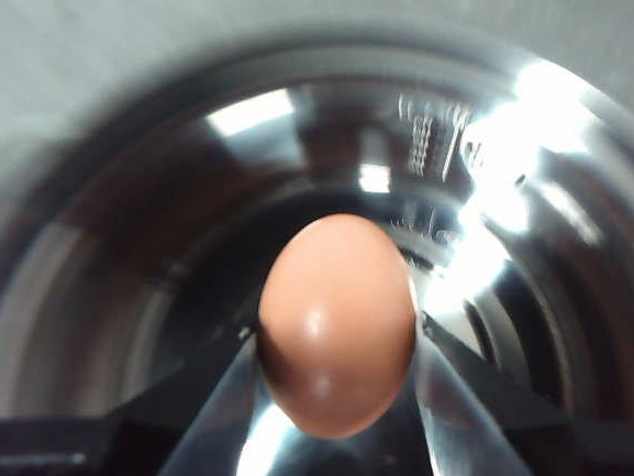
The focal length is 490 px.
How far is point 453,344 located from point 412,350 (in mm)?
13

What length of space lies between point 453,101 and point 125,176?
0.125m

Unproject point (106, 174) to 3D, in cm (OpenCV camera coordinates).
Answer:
(-7.8, -2.4, 18.8)

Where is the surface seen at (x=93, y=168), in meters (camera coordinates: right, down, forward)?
(-0.082, -0.026, 0.187)

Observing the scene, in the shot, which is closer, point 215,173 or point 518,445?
point 518,445

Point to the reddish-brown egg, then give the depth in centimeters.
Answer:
(338, 321), 11.0 centimeters

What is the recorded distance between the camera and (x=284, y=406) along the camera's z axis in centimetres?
11.8

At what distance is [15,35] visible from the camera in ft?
1.257

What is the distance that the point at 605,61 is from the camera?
0.319m

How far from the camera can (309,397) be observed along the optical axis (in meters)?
0.110

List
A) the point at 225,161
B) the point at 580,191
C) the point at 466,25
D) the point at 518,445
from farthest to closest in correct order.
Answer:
the point at 466,25 > the point at 225,161 > the point at 580,191 > the point at 518,445

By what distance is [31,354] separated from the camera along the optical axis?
0.558 feet

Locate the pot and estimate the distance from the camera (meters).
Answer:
(110,300), 0.200 meters

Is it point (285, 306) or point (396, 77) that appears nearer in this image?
point (285, 306)

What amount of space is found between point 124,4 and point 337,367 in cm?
37.5

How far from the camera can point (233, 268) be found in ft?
0.782

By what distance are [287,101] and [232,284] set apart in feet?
0.310

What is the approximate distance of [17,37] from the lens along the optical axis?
1.254 ft

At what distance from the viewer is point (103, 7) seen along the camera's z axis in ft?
1.262
